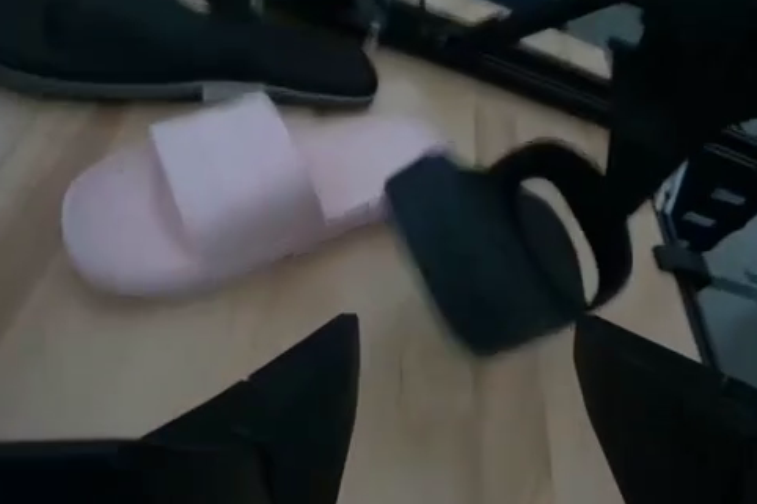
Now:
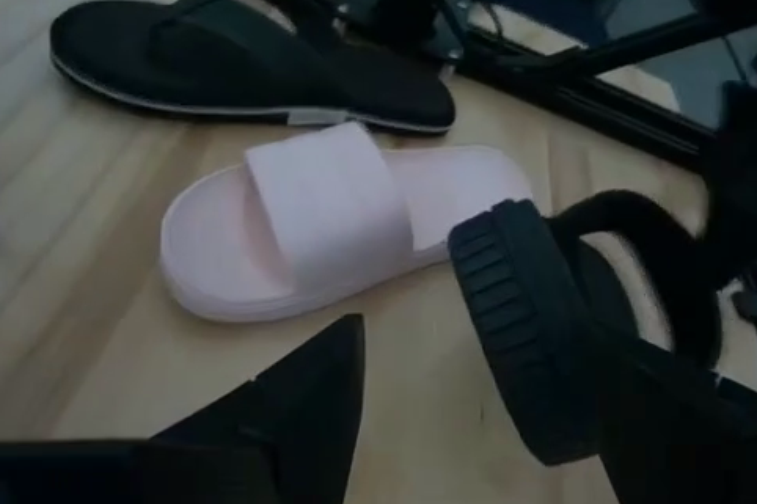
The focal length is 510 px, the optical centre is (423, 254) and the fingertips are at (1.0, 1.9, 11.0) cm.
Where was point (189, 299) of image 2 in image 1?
[95, 278]
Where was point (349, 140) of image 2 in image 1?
[253, 114]
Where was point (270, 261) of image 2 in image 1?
[179, 236]
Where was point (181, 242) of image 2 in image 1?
[82, 221]
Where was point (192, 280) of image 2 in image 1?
[96, 258]
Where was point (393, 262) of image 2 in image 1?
[305, 233]
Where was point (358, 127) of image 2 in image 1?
[263, 101]
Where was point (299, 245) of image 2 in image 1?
[206, 219]
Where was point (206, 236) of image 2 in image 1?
[110, 213]
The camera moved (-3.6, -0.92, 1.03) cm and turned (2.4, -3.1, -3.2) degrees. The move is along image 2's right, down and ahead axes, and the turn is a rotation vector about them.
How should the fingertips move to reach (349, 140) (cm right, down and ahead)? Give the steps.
Match in image 1: (253, 114)
Lens distortion: small
Corrected for the turn = (253, 114) rotated by (-2.4, 3.1, 3.2) degrees = (292, 131)
Parallax in x = 292 − 349 = -57 px
Pixels from centre = 292 − 423 = -131 px
Depth = (focal length × move right − pixels from centre × move ahead) / parallax = (510 × (-3.6) − (-131) × 1.03) / (-57) = (-1836 − (-134.93)) / (-57) = -1701.07 / (-57) = 29.8 cm
Right of the camera = (x − centre x) × depth / focal length = (349 − 423) × 29.8 / 510 = -4.3 cm
Down from the camera = (y − centre y) × depth / focal length = (140 − 254) × 29.8 / 510 = -6.7 cm
Offset = (right, down, depth) − fingertips = (-4.3, -6.7, 29.8) − (1.0, 1.9, 11.0) = (-5.3, -8.6, 18.8) cm
If I closed now, would that point be between the fingertips? no
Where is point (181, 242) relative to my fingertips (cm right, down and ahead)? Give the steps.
Match in image 1: (82, 221)
Lens distortion: small
Corrected for the turn = (82, 221) rotated by (-2.4, 3.1, 3.2) degrees = (123, 226)
Parallax in x = 123 − 181 = -58 px
Pixels from centre = 123 − 423 = -300 px
Depth = (focal length × move right − pixels from centre × move ahead) / parallax = (510 × (-3.6) − (-300) × 1.03) / (-58) = (-1836 − (-309)) / (-58) = -1527 / (-58) = 26.3 cm
Right of the camera = (x − centre x) × depth / focal length = (181 − 423) × 26.3 / 510 = -12.5 cm
Down from the camera = (y − centre y) × depth / focal length = (242 − 254) × 26.3 / 510 = -0.6 cm
Offset = (right, down, depth) − fingertips = (-12.5, -0.6, 26.3) − (1.0, 1.9, 11.0) = (-13.5, -2.5, 15.3) cm
If I closed now, would that point be between the fingertips? no
